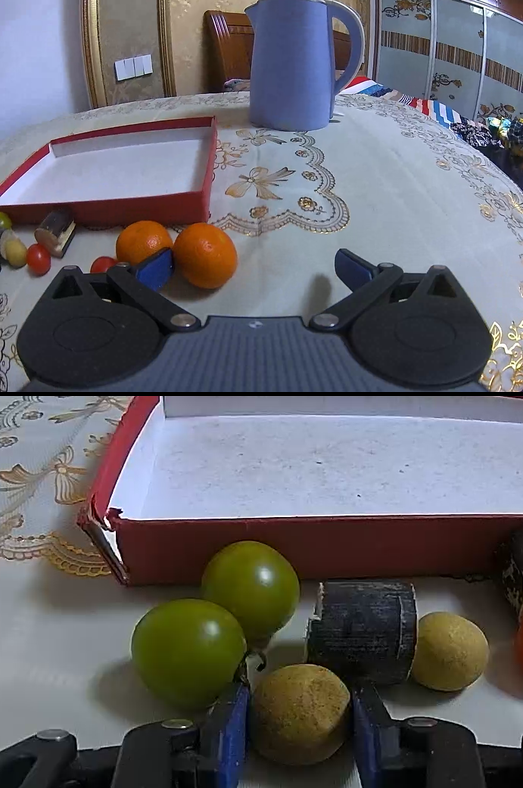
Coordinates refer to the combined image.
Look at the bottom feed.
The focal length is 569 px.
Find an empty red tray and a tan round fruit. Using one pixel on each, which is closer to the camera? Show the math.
Empty red tray: pixel (425, 547), depth ≈ 22.0 cm
Tan round fruit: pixel (300, 713), depth ≈ 13.5 cm
Comparison: 13.5 < 22.0
Closer: tan round fruit
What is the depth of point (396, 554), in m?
0.221
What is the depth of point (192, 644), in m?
0.159
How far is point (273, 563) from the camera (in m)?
0.190
